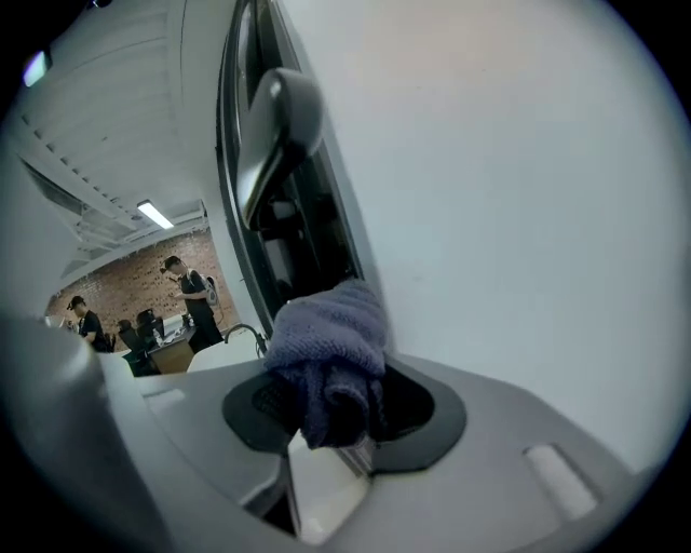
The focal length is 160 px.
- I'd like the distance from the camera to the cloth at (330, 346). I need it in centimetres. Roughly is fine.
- 7 centimeters, roughly.
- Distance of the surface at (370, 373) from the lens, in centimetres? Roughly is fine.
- The depth is 7 centimeters.
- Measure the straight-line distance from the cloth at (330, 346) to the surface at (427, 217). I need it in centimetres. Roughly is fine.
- About 8 centimeters apart.
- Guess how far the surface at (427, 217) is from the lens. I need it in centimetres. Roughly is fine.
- Around 8 centimeters.
